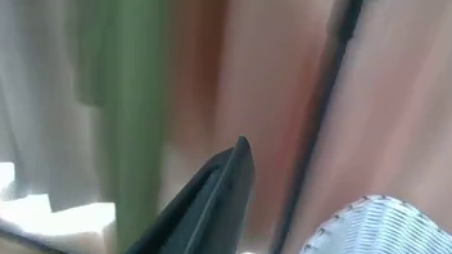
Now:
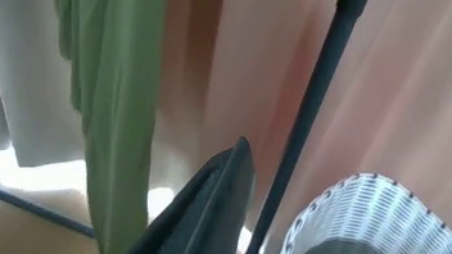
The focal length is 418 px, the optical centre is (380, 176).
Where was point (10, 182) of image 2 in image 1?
[30, 228]
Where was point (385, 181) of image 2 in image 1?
[393, 202]
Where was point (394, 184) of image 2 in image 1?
[403, 204]
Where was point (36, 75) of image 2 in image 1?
[54, 123]
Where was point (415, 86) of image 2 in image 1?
[417, 107]
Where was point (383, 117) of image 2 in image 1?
[388, 139]
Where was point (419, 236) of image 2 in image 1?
out of view
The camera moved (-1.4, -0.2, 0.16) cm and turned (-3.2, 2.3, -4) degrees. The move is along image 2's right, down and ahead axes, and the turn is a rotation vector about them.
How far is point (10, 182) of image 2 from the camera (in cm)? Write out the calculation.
Same point in image 1: (30, 228)
Lens distortion: too large to triangulate
Depth: about 80.6 cm
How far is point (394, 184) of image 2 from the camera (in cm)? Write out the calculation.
Same point in image 1: (403, 204)
Lens distortion: small
Corrected for the turn = (403, 204) rotated by (3.2, -2.3, 4) degrees = (385, 182)
Disparity in x = 385 - 394 = -9 px, too small to triangulate
Depth: about 71.3 cm
